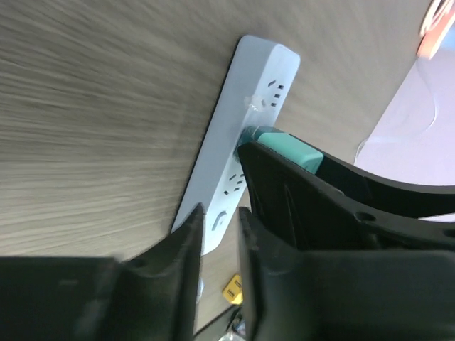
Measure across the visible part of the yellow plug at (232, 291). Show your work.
True size ≈ 3.9 cm
Opposite edges: (232, 278), (232, 303)
Size in the image = 303 - 278 = 25 px
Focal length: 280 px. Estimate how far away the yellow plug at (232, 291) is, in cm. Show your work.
Distance = focal length × true size / size in the image = 280 × 3.9 / 25 = 43.7 cm
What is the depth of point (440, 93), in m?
0.701
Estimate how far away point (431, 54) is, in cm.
63.5
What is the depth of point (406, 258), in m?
0.035
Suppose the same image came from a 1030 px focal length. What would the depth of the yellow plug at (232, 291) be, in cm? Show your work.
Distance = focal length × true size / size in the image = 1030 × 3.9 / 25 = 160.7 cm
